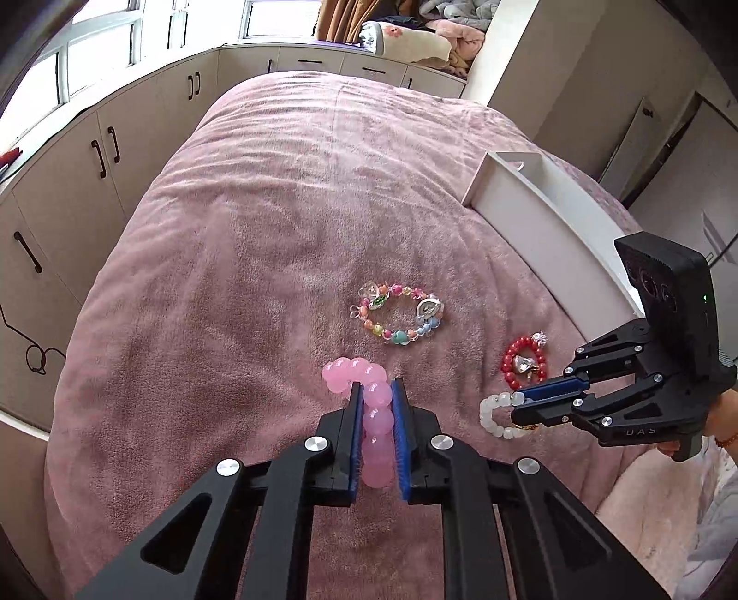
Kindly provide the distance between point (558, 293) and point (394, 521). [millimetres]
347

what is distance of point (351, 323) to the camera
[millimetres]
237

How much distance separates the camera from point (235, 442) (millimetres)?
165

In this picture, how far from the camera is point (558, 293) (millimetres)?
334

i need the depth for point (550, 383)
[millimetres]
171

Relative to the camera, is point (239, 274) nearer than point (275, 99)? (Y/N)
Y

How far away does point (394, 521) sit from the point where this was shot (millimetres)?
169

